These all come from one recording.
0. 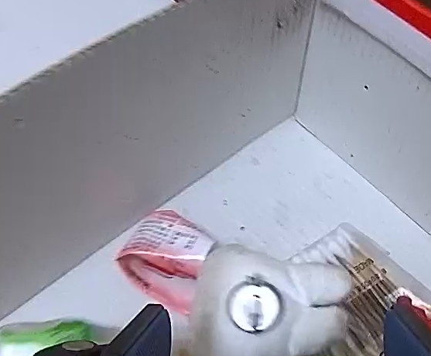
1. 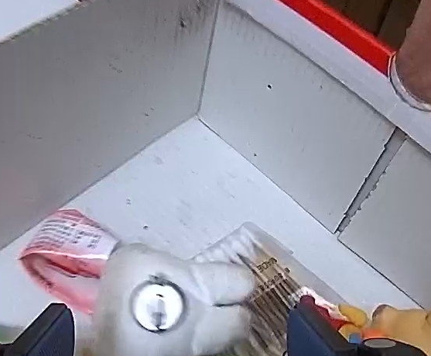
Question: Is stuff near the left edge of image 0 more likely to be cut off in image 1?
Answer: yes

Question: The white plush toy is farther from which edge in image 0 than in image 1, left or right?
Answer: left

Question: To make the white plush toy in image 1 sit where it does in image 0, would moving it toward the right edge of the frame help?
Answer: yes

